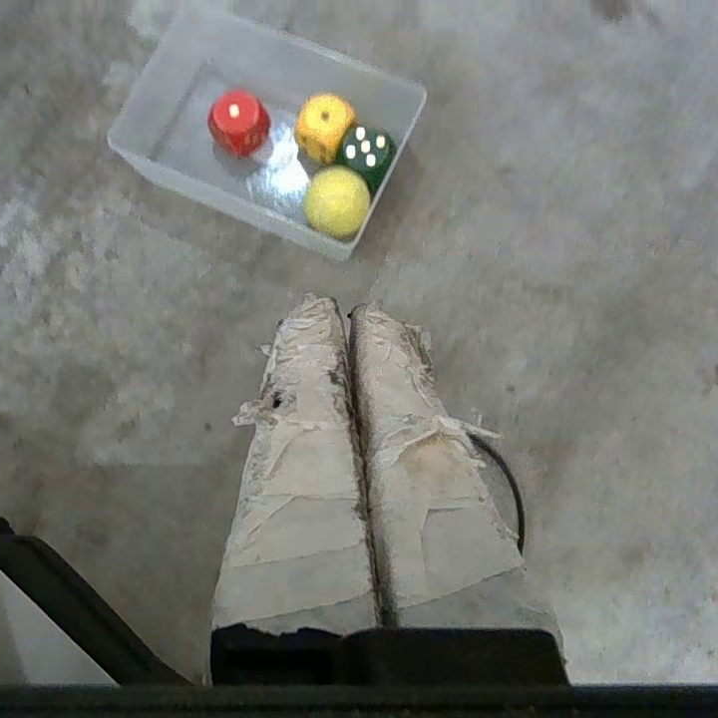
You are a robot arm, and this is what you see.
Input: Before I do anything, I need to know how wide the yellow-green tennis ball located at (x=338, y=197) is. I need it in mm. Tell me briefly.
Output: The span of the yellow-green tennis ball located at (x=338, y=197) from edge to edge is 63mm.
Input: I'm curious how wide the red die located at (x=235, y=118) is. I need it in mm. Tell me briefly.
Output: Edge to edge, the red die located at (x=235, y=118) spans 61mm.
